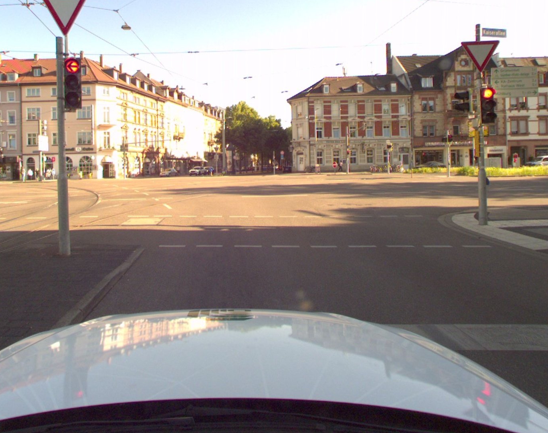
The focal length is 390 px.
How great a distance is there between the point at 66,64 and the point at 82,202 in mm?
10196

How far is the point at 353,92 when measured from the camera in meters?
57.9

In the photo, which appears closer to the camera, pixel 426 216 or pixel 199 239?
pixel 199 239

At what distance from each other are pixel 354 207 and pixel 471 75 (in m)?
60.2

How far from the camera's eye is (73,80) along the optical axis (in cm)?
564

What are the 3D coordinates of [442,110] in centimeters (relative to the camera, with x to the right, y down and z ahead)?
(2427, -1560, 6009)

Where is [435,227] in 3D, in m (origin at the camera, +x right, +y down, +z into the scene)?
(3.56, 0.18, 9.58)

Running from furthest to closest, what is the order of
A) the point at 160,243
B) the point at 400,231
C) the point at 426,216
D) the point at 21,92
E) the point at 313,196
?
the point at 21,92 > the point at 313,196 > the point at 426,216 > the point at 400,231 > the point at 160,243

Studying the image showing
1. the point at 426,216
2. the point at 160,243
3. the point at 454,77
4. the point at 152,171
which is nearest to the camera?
the point at 160,243

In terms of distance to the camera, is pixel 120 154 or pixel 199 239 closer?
pixel 199 239

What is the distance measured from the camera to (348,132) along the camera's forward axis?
58665 millimetres

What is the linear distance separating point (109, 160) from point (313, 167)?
30258mm

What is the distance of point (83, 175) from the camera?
5400 centimetres

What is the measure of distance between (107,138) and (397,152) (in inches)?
1701

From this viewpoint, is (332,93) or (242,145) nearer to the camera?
(332,93)

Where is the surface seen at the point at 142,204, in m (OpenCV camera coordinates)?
(-4.77, -0.43, 13.60)

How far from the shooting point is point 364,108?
5855 centimetres

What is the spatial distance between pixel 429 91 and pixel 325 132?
53.5 feet

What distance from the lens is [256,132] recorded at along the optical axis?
6888cm

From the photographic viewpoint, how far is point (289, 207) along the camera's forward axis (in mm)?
12846

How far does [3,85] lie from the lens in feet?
165

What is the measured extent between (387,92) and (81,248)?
58.8 m

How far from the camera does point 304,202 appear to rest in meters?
14.7
